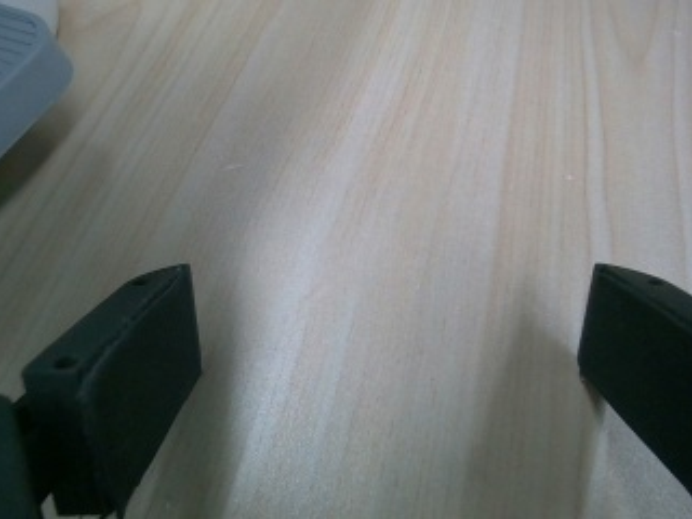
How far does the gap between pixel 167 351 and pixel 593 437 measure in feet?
0.280

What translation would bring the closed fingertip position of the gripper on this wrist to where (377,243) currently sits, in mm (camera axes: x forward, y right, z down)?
(4, -1, -12)

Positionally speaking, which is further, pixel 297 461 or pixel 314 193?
pixel 314 193

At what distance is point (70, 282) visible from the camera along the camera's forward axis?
4.35 inches

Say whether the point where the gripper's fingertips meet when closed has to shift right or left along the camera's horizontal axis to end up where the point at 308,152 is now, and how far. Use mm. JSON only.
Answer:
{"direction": "left", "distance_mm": 20}

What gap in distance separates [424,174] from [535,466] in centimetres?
7.5

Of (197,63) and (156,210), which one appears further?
(197,63)

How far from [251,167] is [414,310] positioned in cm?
5.9

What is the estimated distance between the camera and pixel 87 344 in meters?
0.062

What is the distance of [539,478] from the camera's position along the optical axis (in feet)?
0.302

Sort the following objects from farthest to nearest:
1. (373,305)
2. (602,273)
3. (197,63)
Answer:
(197,63), (373,305), (602,273)

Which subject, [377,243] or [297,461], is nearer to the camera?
[297,461]

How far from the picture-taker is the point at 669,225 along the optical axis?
0.121 metres

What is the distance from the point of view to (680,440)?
0.069 m

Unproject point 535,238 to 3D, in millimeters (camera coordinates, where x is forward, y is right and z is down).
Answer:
(119, 48, -5)

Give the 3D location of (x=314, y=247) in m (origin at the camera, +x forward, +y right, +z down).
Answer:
(0.116, -0.008, -0.003)

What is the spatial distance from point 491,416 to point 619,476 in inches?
1.04

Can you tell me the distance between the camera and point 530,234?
11.9 cm

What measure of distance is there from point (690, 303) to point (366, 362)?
0.060 metres

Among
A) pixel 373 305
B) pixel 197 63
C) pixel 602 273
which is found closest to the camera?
pixel 602 273

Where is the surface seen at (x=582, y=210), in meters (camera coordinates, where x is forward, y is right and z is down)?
(0.123, 0.062, -0.013)

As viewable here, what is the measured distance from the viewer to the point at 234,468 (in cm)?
9.2

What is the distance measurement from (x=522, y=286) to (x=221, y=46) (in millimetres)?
118

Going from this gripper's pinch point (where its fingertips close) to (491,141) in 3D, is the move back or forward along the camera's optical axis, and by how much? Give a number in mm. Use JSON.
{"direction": "forward", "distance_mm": 21}

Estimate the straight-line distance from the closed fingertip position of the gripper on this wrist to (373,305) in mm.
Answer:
6

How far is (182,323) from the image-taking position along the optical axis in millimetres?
82

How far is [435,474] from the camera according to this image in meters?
0.092
